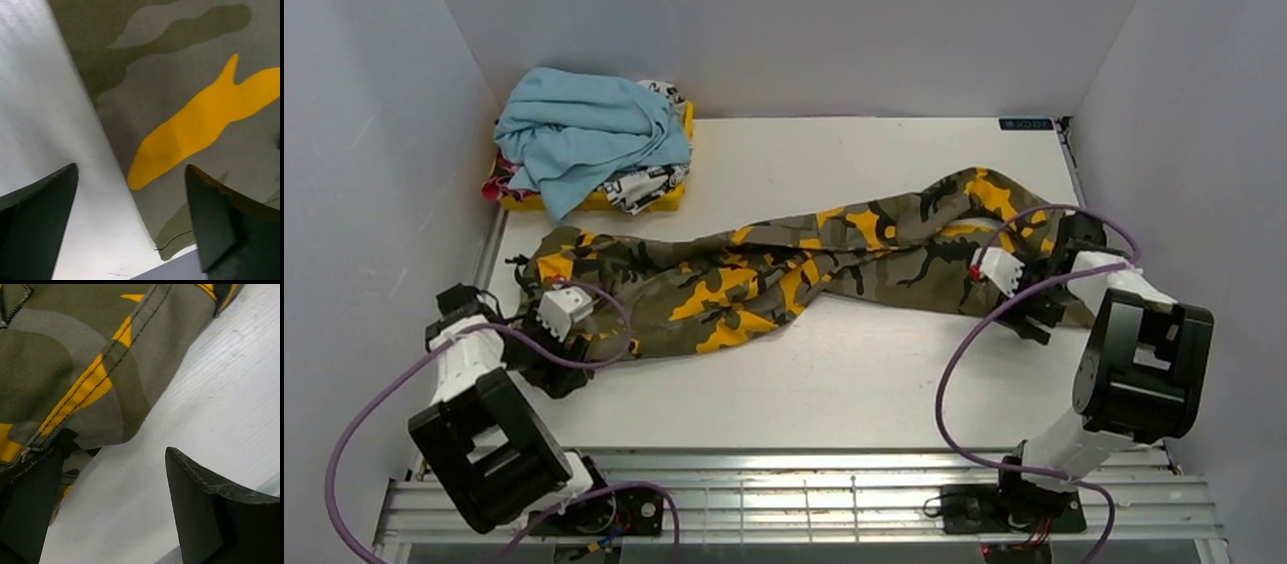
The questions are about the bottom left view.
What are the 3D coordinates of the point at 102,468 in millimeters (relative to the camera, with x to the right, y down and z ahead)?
(-31, 36, 186)

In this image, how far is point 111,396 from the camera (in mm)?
126

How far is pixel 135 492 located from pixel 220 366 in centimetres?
12.0

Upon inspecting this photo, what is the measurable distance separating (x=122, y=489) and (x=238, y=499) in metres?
0.136

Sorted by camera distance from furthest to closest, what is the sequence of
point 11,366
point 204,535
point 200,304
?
point 200,304, point 11,366, point 204,535

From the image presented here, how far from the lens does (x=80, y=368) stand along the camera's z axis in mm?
122

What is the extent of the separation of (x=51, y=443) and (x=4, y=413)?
30 mm

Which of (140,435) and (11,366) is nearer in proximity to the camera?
(11,366)

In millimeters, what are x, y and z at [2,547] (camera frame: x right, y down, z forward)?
(-47, 42, 74)

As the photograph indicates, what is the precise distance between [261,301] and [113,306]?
0.112 m

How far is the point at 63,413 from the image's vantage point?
124mm

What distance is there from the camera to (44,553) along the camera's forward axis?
0.200m

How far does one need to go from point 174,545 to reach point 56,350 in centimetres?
19.2

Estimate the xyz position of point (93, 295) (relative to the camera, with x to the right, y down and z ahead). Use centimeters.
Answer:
(-2.5, -7.1, 12.6)

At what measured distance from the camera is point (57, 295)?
0.129 m

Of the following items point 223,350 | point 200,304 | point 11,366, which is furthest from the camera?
point 223,350

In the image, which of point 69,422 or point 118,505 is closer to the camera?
point 69,422

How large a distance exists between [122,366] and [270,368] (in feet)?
0.405

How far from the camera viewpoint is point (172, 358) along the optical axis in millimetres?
139

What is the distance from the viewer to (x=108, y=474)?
18.8 cm

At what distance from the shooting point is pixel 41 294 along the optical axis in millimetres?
133

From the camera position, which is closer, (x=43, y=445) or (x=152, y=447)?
(x=43, y=445)

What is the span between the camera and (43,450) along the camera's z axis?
128 millimetres
